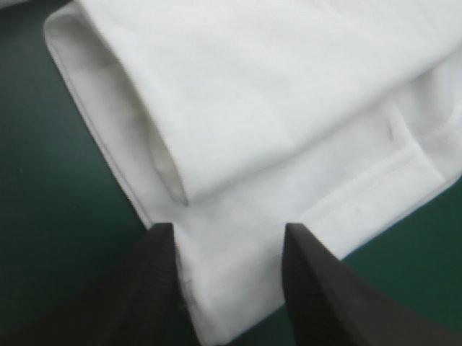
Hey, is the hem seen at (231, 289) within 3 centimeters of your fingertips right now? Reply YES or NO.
YES
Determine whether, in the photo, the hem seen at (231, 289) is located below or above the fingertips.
below
